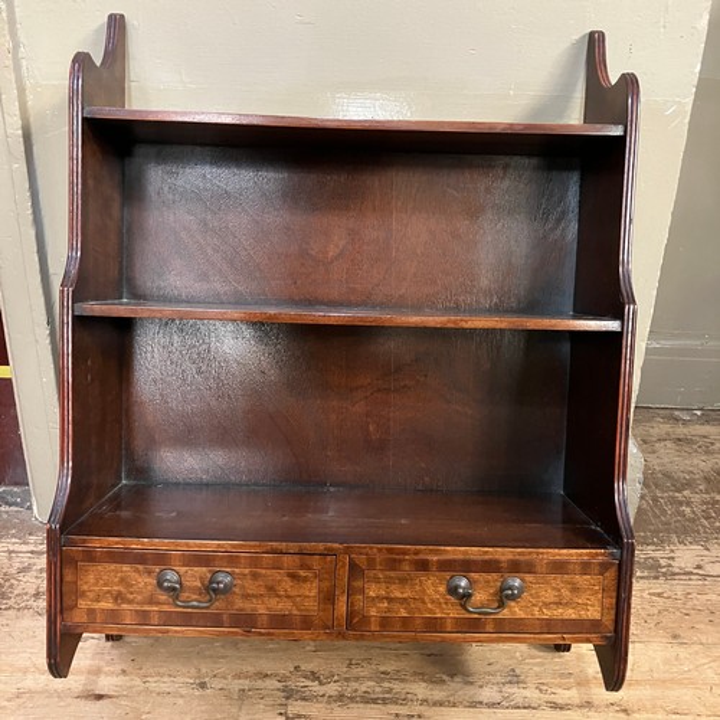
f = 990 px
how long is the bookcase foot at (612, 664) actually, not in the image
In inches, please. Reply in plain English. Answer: The object referred to as the bookcase foot at (612, 664) is roughly 2.0 inches long.
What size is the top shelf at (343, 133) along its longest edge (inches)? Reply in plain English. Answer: From one end to the other, the top shelf at (343, 133) is roughly 23.1 inches.
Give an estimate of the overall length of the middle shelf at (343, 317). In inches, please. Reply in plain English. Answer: At its longest, the middle shelf at (343, 317) measures roughly 22.6 inches.
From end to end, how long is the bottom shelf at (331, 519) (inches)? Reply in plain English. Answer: The span of the bottom shelf at (331, 519) along its longest direction is 23.4 inches.
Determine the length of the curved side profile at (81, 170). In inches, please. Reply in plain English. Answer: The longest visible dimension of the curved side profile at (81, 170) is 27.5 inches.
